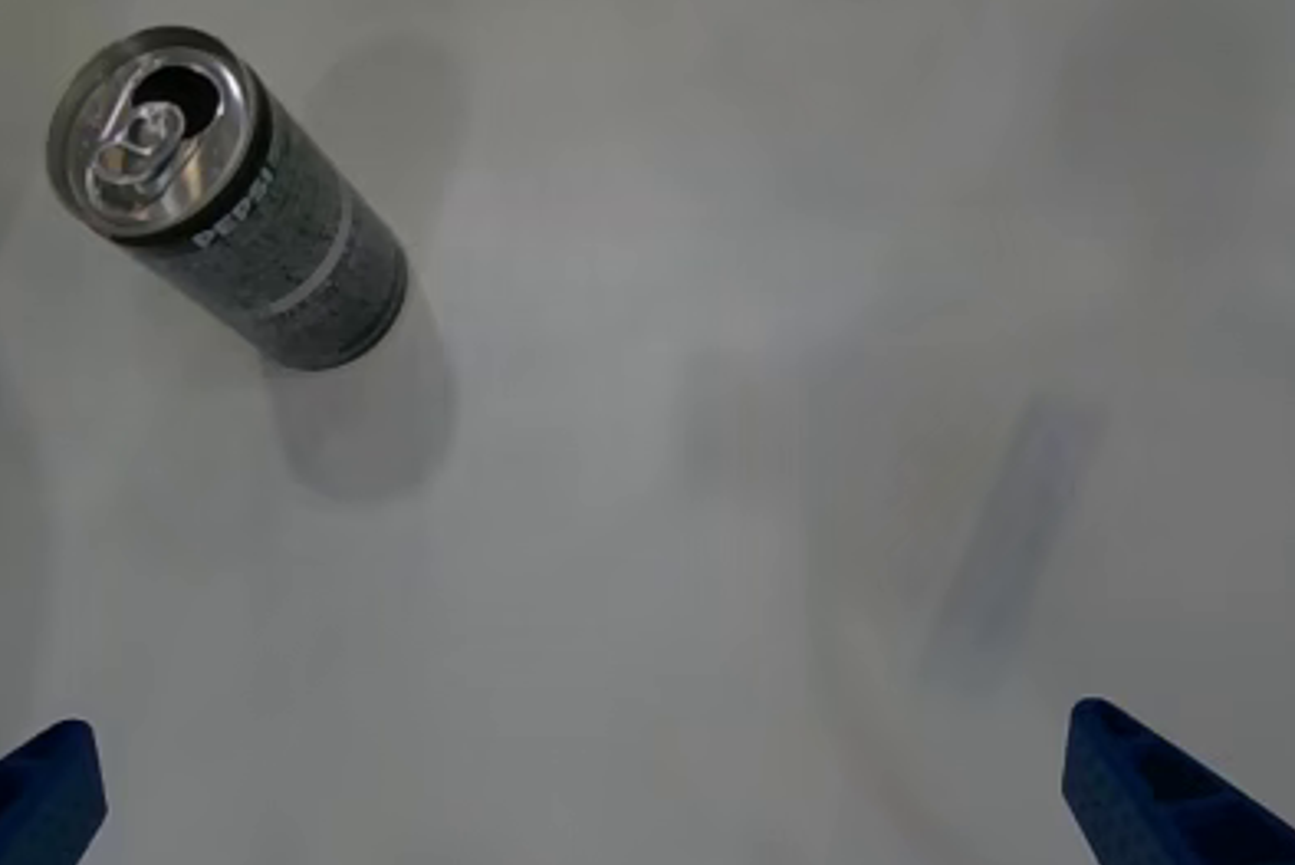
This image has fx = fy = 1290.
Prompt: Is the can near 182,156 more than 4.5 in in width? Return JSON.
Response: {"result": false}

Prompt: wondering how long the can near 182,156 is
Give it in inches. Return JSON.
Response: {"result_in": 4.3}

